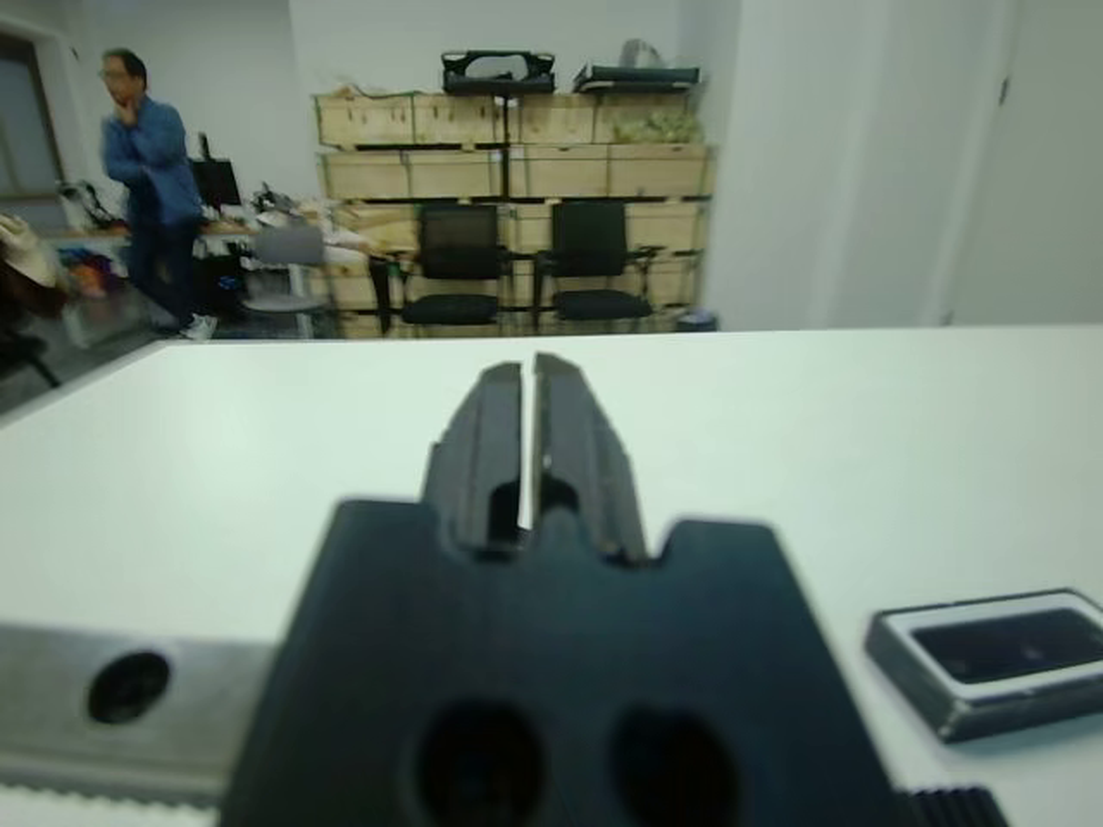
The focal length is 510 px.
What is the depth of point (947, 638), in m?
0.21
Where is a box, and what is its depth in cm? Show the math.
Location: (645, 171)
Edge pixels: (610, 171), (705, 171)
Size in the image = 705 − 610 = 95 px
Physical size ≈ 49.5 cm
Distance = focal length × physical size ÷ size in the image = 510 × 49.5 ÷ 95 = 265.7 cm
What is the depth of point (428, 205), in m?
2.46
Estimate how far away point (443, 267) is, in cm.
253.5
